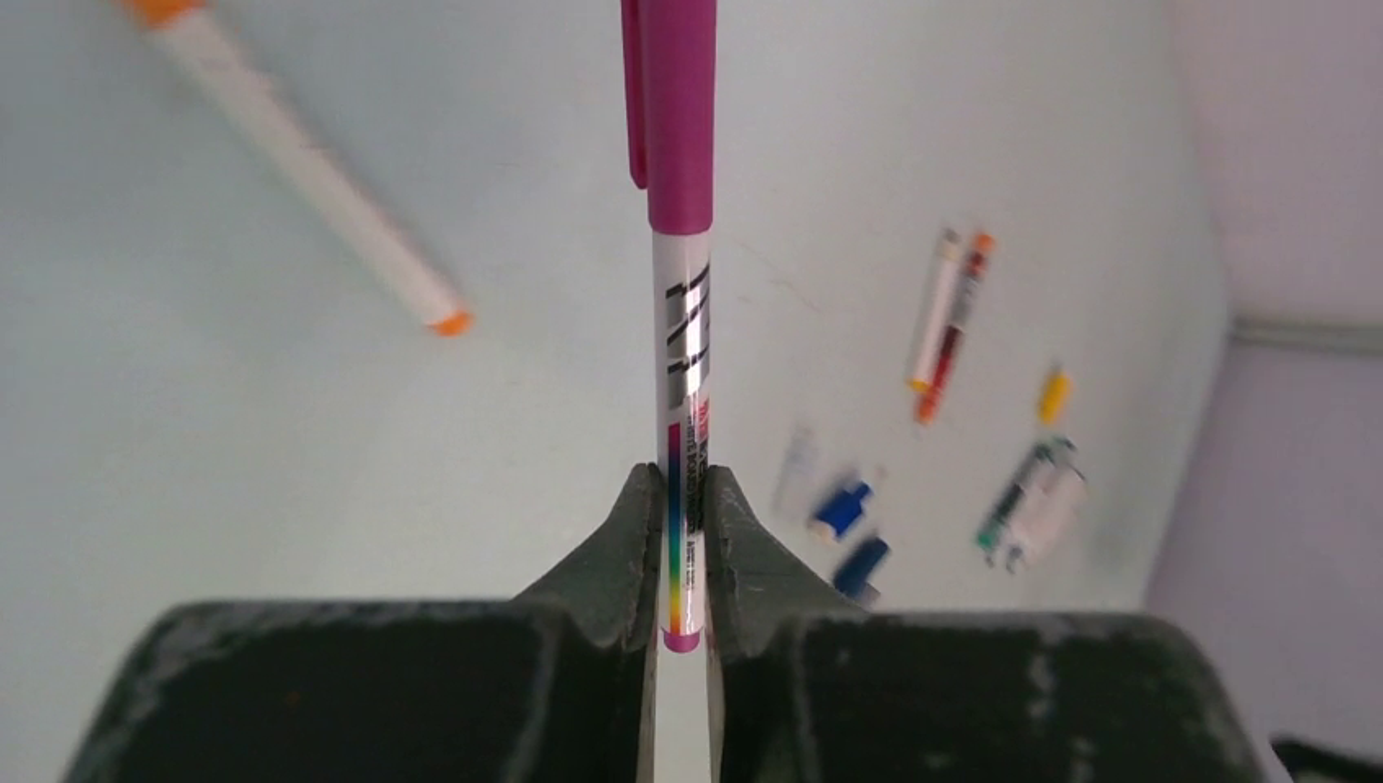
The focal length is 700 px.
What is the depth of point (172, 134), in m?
0.157
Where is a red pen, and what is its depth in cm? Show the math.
Location: (928, 400)
Edges: (922, 422), (987, 236)
Apparent span = √((987 - 922)² + (422 - 236)²) = 197 px
Actual span ≈ 11.5 cm
Depth = focal length · actual span / apparent span = 700 · 11.5 / 197 = 40.9 cm
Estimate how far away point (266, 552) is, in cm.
18.5
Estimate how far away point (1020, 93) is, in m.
0.409
